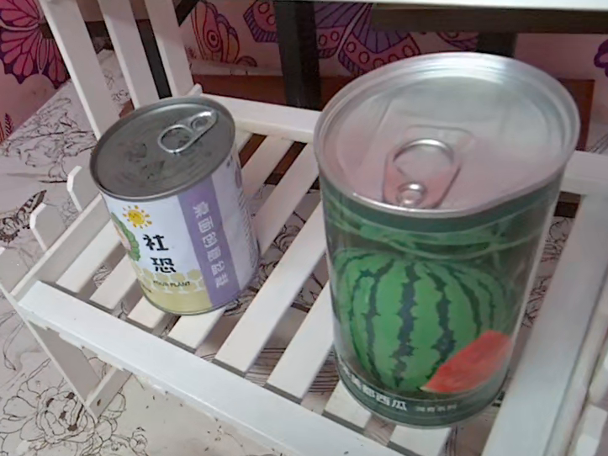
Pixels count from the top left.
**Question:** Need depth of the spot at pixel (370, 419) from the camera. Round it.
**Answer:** Looks like 0.26 meters.

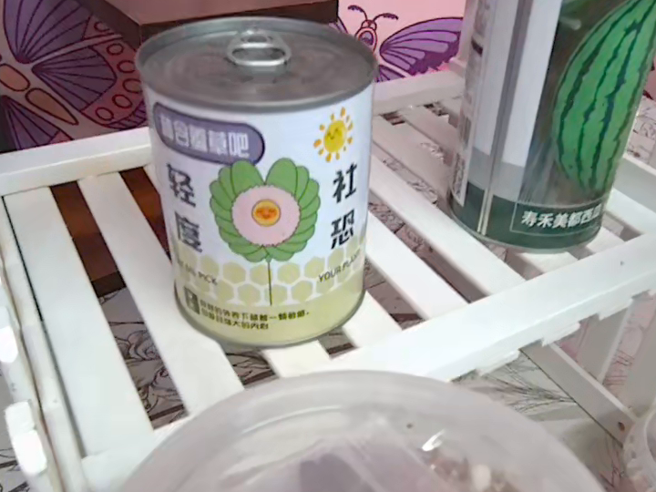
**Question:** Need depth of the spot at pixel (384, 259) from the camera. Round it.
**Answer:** Looks like 0.26 meters.

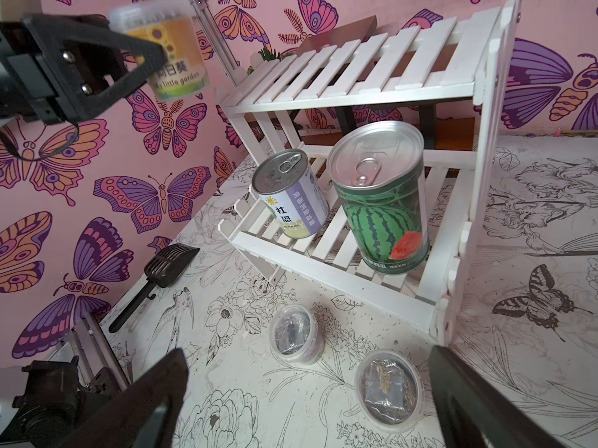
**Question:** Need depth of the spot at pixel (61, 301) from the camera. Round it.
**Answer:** Looks like 0.63 meters.

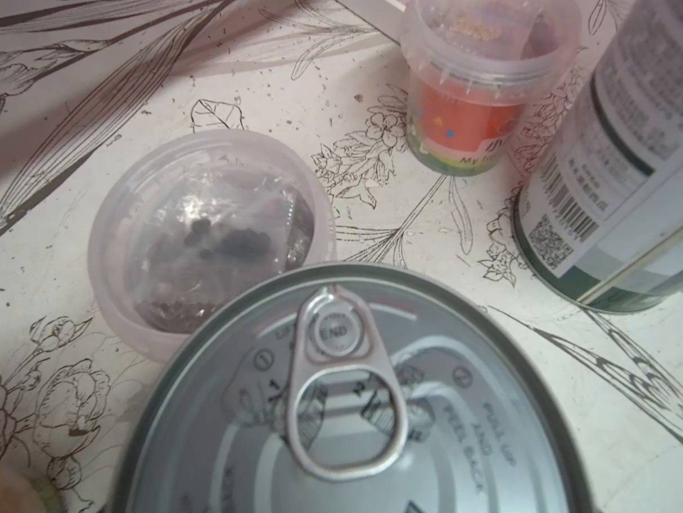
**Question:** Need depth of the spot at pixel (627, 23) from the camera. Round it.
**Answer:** Looks like 0.10 meters.

